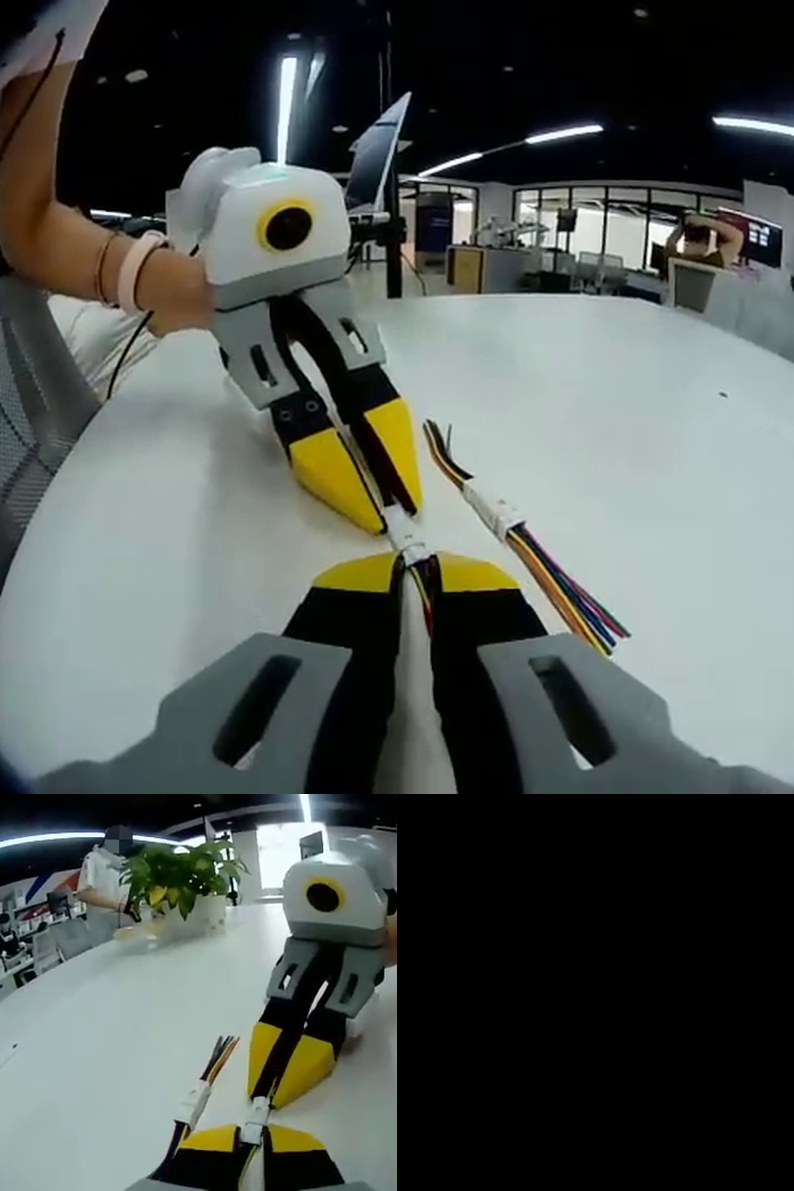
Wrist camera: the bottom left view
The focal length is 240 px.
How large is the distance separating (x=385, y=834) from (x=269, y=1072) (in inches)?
230.79

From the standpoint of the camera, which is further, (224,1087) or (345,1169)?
(224,1087)

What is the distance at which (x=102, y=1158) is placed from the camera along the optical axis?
115 mm

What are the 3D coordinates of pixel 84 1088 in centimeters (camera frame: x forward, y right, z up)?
(18.2, -10.6, -7.9)

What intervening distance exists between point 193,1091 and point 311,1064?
0.251ft

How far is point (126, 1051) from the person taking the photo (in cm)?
22.4

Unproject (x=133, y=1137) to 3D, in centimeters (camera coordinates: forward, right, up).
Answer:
(12.9, -4.7, -8.9)

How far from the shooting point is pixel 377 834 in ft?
10.398

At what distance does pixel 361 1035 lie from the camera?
6.50 inches

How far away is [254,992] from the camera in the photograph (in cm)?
28.3

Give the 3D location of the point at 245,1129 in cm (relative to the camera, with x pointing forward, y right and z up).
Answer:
(11.0, 2.2, -7.3)

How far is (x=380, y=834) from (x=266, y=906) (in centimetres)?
465.2

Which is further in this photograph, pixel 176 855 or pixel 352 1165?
pixel 176 855

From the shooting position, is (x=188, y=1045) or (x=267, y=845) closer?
(x=188, y=1045)

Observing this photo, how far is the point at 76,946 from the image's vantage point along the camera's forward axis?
2.367m

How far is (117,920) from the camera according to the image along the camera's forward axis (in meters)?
1.306

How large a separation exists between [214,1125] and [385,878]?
0.202m

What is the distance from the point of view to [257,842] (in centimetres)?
463.8

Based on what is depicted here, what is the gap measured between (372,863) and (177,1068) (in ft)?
0.699

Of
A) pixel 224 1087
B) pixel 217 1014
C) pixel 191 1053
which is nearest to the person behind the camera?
pixel 224 1087

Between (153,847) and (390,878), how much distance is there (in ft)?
2.233

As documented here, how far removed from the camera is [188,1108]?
136 mm

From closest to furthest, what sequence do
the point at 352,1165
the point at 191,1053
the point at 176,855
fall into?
the point at 352,1165
the point at 191,1053
the point at 176,855
